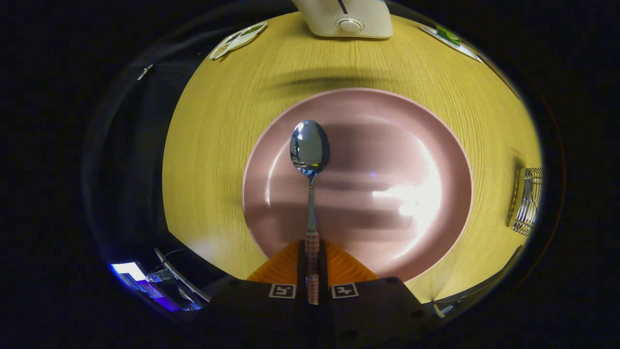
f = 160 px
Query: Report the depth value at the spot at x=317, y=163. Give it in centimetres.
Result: Around 14.8 centimetres.
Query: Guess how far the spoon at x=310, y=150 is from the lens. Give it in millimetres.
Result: Around 147 millimetres.
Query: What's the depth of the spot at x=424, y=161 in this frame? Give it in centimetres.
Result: I'd estimate 12.4 centimetres.
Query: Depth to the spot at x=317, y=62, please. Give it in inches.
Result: That's 6.3 inches.
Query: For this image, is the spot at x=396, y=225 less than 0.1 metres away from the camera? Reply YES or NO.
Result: NO
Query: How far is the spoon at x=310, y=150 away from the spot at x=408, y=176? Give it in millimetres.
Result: It's about 98 millimetres.
